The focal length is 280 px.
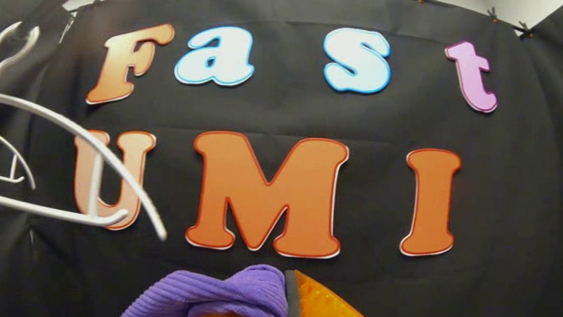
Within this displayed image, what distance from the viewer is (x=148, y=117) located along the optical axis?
0.744 metres

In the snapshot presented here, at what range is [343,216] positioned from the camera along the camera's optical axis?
26.41 inches

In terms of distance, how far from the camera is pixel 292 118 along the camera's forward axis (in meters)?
0.732

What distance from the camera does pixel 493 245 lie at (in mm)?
634

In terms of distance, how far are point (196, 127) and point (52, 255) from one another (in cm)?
76.8

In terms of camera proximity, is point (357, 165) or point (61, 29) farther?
point (61, 29)

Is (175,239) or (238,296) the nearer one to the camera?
(238,296)

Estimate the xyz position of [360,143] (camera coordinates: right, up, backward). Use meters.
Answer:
(0.209, 0.043, -0.711)

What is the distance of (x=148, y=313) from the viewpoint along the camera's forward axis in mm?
96

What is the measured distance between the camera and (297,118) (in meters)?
0.732

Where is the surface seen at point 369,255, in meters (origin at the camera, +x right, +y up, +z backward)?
(0.228, -0.284, -0.646)

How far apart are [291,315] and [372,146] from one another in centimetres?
66.8

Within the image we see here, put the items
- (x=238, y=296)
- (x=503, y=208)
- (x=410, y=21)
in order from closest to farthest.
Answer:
(x=238, y=296) → (x=503, y=208) → (x=410, y=21)

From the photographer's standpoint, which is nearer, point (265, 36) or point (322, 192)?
point (322, 192)

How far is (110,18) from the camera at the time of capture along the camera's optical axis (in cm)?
84.0

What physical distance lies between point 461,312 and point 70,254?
127.9 cm

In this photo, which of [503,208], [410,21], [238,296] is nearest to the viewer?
[238,296]

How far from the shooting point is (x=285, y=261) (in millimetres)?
649

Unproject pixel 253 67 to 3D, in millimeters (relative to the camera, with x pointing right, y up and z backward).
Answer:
(-82, 307, -777)

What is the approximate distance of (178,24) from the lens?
81.9 cm

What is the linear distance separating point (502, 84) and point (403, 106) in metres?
0.486

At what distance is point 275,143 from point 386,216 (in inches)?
14.25

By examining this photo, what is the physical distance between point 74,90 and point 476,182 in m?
1.395
